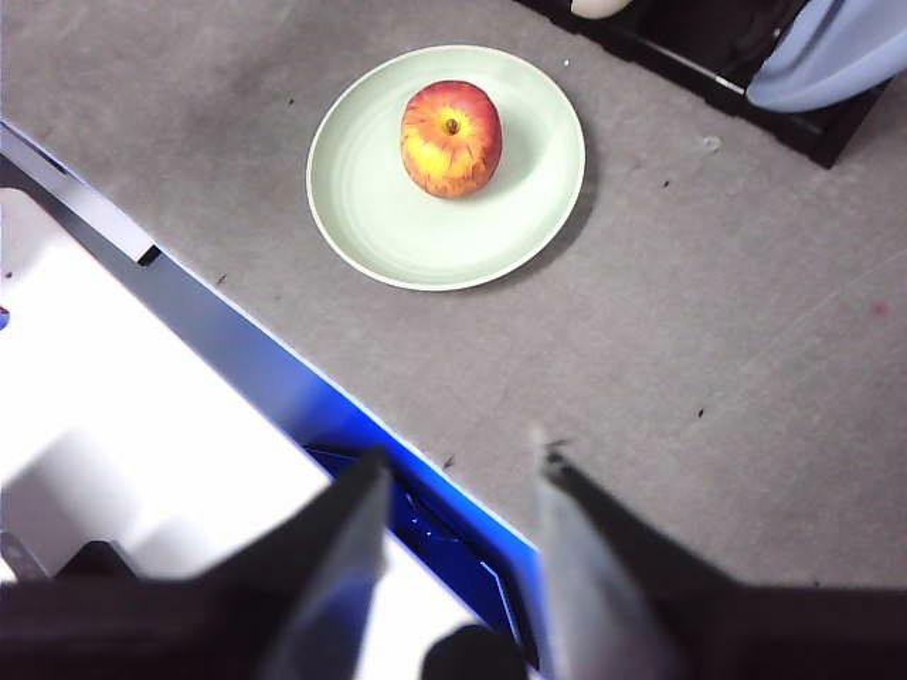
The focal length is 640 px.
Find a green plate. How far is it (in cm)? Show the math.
Pixel: (533, 183)
Edge pixels: (306, 168), (584, 168)
Apparent span = 584 − 306 = 278 px
Physical span ≈ 19.8 cm
Depth = focal length × physical span ÷ apparent span = 640 × 19.8 ÷ 278 = 45.6 cm
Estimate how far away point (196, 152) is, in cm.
50.9
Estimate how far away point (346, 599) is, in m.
0.10
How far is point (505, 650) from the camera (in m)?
0.23
